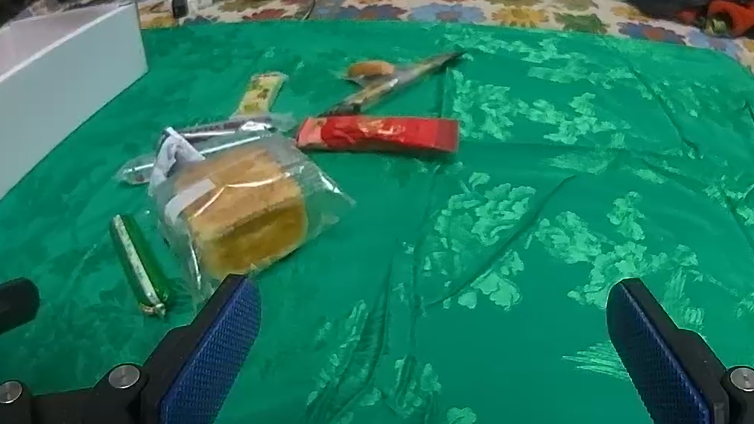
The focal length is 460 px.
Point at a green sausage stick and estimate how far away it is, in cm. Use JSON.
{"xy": [139, 265], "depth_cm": 23.3}
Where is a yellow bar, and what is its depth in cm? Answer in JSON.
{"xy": [261, 94], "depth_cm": 44.2}
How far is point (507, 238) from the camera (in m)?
0.30
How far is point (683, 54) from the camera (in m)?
0.64
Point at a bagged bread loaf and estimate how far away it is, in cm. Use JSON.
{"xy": [246, 208], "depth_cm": 24.3}
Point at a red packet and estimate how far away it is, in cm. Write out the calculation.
Position in the image: (378, 135)
Edges: (297, 131), (458, 137)
Size in pixels = √((458 - 297)² + (137 - 131)²) = 161 px
Actual size ≈ 13.7 cm
Distance = focal length × actual size / size in pixels = 460 × 13.7 / 161 = 39.1 cm
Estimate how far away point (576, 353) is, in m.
0.22
